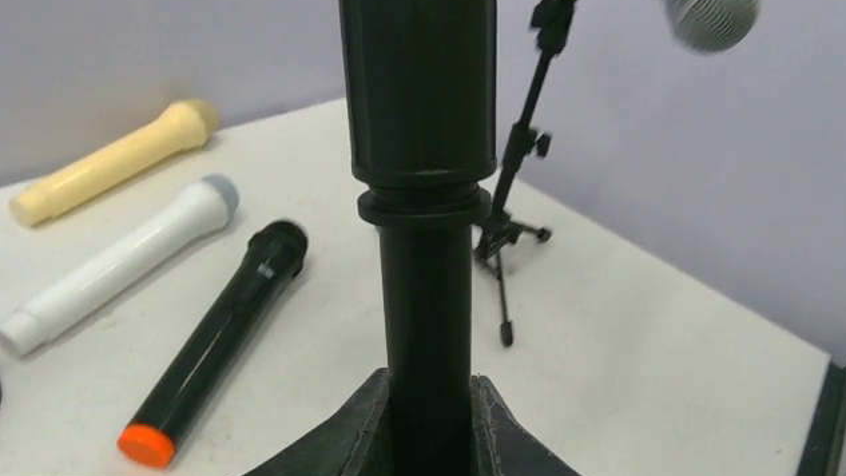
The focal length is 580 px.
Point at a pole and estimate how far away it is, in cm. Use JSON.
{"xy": [427, 325], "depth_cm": 10.6}
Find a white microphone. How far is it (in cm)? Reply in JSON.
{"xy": [119, 265], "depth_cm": 45.4}
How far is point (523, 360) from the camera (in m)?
0.518
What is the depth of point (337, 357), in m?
0.472
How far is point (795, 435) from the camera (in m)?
0.527
